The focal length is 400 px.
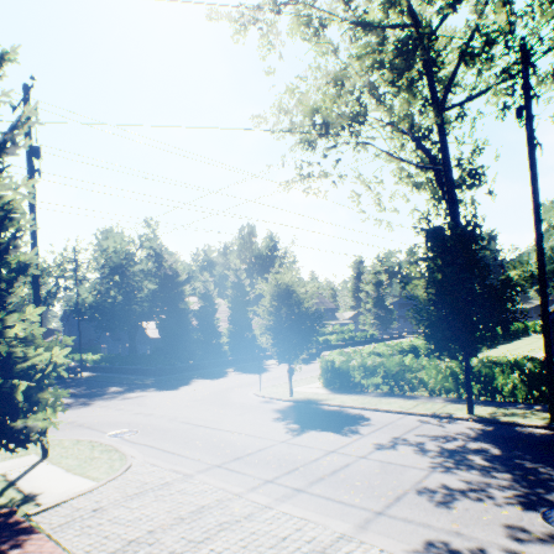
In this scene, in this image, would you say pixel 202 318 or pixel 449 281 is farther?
pixel 202 318

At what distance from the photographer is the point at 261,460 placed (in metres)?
10.3

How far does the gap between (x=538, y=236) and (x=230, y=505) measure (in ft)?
40.5

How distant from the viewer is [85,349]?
57.9 meters

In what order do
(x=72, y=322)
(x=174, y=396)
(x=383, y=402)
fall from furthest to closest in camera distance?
(x=72, y=322) > (x=174, y=396) > (x=383, y=402)

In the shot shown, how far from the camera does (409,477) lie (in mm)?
8898

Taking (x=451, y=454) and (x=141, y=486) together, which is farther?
(x=451, y=454)

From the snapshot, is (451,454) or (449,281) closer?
(451,454)

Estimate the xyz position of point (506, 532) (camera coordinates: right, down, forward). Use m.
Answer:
(3.77, 4.26, 6.49)

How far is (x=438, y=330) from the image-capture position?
1475 cm

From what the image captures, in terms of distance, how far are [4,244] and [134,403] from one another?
43.2 ft

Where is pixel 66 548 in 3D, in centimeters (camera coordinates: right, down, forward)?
(-370, 476, 615)

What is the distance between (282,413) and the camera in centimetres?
1612

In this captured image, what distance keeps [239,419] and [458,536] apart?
33.1 feet

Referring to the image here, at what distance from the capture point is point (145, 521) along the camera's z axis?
699cm

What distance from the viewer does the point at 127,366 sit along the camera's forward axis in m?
34.7

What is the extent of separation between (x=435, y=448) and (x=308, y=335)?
8765 millimetres

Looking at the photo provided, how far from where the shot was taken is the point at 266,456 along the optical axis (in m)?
10.6

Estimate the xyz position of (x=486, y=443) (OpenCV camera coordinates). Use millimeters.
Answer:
(5847, 4754, 11263)

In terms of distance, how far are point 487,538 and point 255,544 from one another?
376 centimetres

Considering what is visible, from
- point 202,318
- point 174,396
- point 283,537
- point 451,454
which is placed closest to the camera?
point 283,537

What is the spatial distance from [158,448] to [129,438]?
207 centimetres

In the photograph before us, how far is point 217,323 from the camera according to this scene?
3896cm
